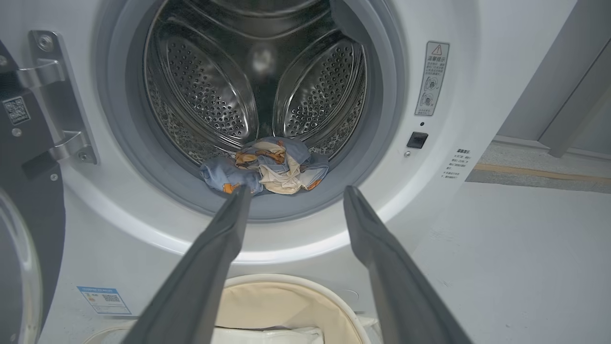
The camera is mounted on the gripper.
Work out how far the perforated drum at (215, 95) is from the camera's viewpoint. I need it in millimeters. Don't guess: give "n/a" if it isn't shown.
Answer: 606
